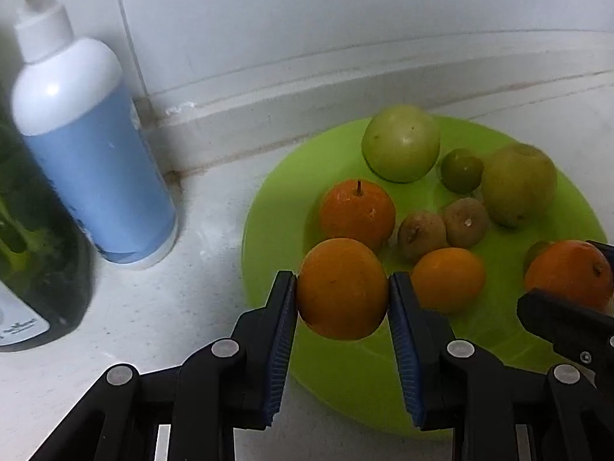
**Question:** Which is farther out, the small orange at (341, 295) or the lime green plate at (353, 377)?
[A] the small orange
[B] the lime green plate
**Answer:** B

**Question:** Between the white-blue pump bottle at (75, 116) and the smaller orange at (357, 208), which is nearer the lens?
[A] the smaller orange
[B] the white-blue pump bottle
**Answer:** B

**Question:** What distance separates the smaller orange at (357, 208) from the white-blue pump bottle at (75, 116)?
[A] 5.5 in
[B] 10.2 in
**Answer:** A

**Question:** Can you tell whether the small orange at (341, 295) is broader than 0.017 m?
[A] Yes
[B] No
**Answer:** A

